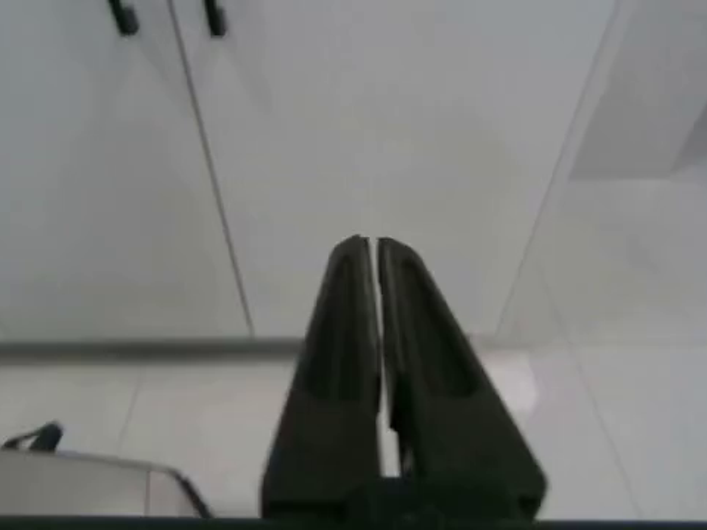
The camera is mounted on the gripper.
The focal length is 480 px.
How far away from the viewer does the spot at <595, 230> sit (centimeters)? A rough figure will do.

115

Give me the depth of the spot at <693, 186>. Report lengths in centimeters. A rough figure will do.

125

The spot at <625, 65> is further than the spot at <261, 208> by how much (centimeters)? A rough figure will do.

48

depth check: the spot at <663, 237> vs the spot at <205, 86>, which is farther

spot at <663, 237>

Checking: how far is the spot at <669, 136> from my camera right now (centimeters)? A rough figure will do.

124

